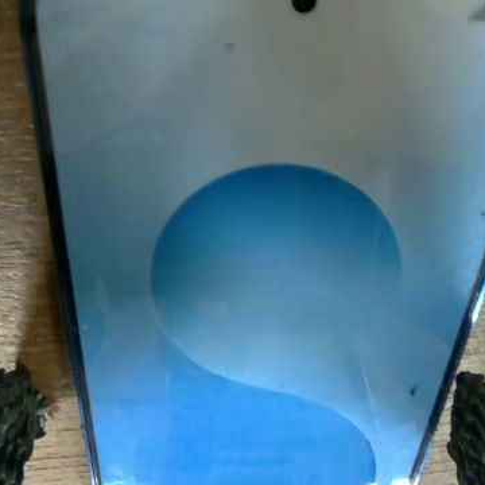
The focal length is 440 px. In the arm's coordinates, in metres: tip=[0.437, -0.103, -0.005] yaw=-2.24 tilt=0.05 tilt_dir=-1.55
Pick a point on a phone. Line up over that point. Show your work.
Phone: at (286, 140)
Going straight down, the gripper lands at: (248, 398)
Gap right in the image: about 0.005 m
Gap up in the image: about 0.056 m
Image right, in the arm's axes = (cos(yaw), sin(yaw)) = (cos(-2.24), sin(-2.24)) = (-0.620, -0.784)
Image up, in the arm's axes = (-sin(yaw), cos(yaw)) = (0.784, -0.620)
Move = gap right * image right + gap up * image up = 0.005 * (-0.620, -0.784) + 0.056 * (0.784, -0.620) = (0.041, -0.039) m
Goal = tip + move = (0.437, -0.103) + (0.041, -0.039) = (0.478, -0.142) m
Distance to move = sqrt(0.041^2 + (-0.039)^2) = 0.057 m
Lined up before the move (within 0.02 m)? 0.057 >= 0.02, so no
